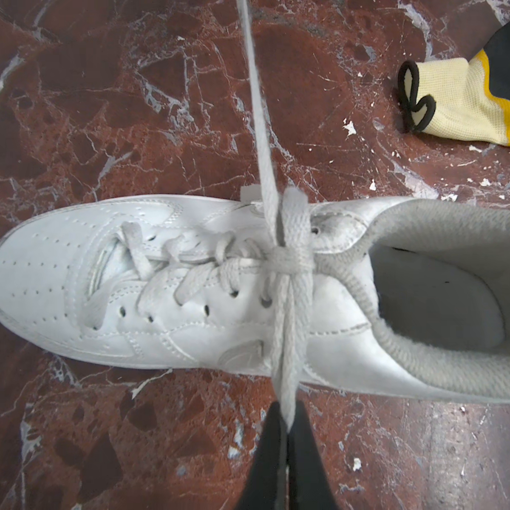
Operator: Teleop check: in the wrist view, should I jog up or down to line up with the knot at (290, 262), and how far? (Unit: centimetres)
Robot: Looking through the wrist camera, the vertical separation between the gripper's forward line and the knot at (290, 262) is 4.8 cm up.
Operator: How far forward of the tool tip is the knot at (290, 262), along the tool axis? (Unit: centimetres)
Robot: Only counting the approach direction, the knot at (290, 262) is forward of the fingertip plane by 1.2 cm.
